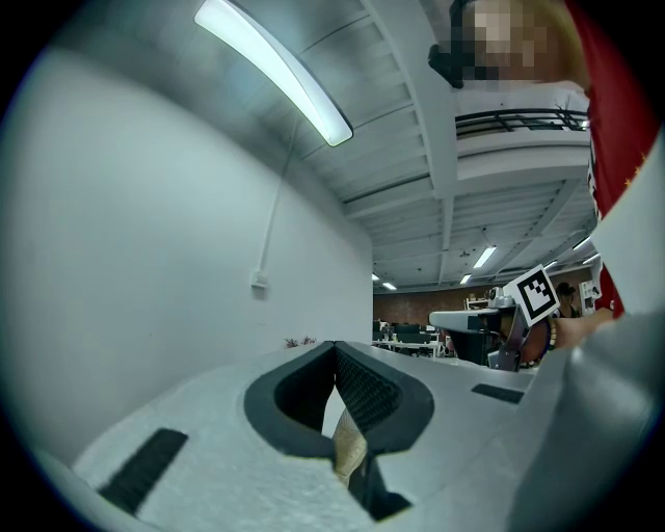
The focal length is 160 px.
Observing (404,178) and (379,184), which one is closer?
(404,178)

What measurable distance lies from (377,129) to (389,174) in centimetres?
54.7

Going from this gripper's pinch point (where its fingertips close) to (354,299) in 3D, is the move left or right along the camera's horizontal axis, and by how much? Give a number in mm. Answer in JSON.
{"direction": "right", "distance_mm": 299}

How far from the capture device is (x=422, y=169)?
1.397 m

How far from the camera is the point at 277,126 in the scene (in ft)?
3.498

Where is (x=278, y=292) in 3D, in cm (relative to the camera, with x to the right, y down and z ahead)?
(-36.3, 18.7, 104.8)

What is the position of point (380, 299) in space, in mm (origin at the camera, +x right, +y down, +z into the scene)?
(1769, 1223, 5373)

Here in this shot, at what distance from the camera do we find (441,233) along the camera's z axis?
2.537 metres

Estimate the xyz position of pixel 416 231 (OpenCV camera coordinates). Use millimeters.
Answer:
(1541, -627, 2606)

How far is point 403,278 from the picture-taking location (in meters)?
5.198

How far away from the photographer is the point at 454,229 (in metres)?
2.328

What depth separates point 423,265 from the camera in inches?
160.16

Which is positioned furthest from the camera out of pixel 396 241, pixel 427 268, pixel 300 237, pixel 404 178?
pixel 427 268

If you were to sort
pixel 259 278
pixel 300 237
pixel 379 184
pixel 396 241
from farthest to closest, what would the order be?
1. pixel 396 241
2. pixel 379 184
3. pixel 300 237
4. pixel 259 278

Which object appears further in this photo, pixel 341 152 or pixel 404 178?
pixel 404 178

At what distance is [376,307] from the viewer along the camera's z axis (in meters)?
5.326

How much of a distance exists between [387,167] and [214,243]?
1691 mm

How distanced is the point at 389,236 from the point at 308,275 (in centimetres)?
216.6

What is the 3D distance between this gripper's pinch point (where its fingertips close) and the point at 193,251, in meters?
0.875

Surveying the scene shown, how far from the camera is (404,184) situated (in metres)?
1.648

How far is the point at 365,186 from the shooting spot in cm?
175.1

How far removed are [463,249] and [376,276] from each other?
2.362m

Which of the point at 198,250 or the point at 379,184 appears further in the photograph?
the point at 379,184

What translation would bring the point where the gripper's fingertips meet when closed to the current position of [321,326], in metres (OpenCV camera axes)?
(-0.096, 0.506, 1.259)

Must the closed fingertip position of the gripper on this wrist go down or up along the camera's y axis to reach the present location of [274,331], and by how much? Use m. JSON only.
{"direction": "down", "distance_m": 0.392}

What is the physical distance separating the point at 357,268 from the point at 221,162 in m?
1.915

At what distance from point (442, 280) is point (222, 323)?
5.988m
